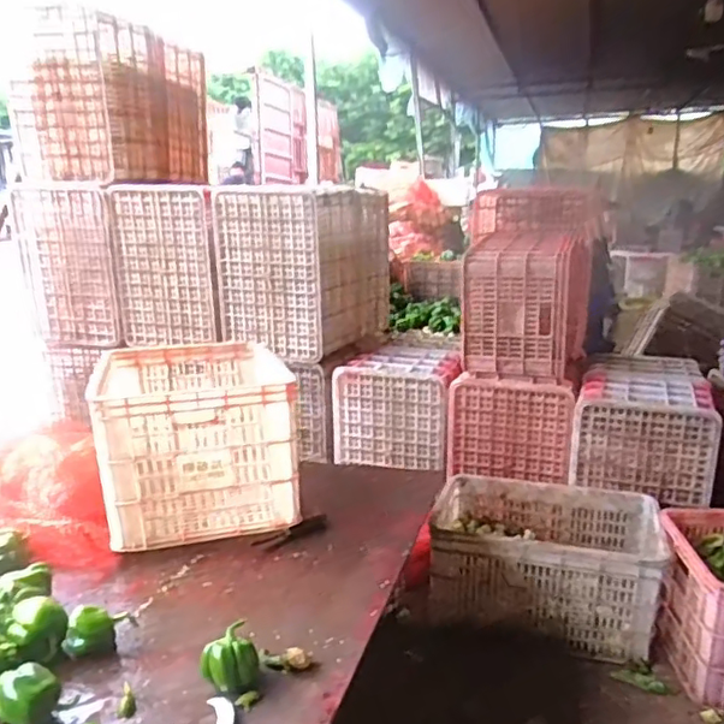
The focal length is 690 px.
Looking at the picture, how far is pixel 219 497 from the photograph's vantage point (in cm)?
127.2

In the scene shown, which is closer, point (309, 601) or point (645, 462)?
point (309, 601)

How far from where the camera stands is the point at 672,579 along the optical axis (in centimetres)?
140.0

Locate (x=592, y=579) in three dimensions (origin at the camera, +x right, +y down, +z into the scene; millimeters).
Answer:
(489, 461, 1398)

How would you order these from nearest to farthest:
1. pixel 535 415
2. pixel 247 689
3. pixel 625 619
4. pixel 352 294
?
pixel 247 689
pixel 625 619
pixel 535 415
pixel 352 294

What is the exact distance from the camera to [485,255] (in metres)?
1.822

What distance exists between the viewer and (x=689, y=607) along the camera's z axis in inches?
52.50

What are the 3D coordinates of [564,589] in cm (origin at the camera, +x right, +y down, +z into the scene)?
(43.9, 49.4, 142.9)

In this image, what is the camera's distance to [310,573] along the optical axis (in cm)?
130.2

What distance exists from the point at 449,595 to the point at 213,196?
1.287 m

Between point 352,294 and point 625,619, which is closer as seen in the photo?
point 625,619

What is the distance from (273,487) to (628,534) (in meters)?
0.911

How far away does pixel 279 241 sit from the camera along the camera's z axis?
199.6cm

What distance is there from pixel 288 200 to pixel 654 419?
114.9 centimetres

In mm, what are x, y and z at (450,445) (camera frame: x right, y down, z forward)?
(253, 240, 1933)

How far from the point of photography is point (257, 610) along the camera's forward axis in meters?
1.264

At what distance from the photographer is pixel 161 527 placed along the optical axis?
4.065 ft

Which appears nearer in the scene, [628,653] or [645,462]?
[628,653]

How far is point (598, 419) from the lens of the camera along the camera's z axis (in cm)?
163.0

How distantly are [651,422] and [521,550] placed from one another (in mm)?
440

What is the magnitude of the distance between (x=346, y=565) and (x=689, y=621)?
27.97 inches

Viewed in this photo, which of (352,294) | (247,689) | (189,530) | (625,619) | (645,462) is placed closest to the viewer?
(247,689)

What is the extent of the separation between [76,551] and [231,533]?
26.4 cm
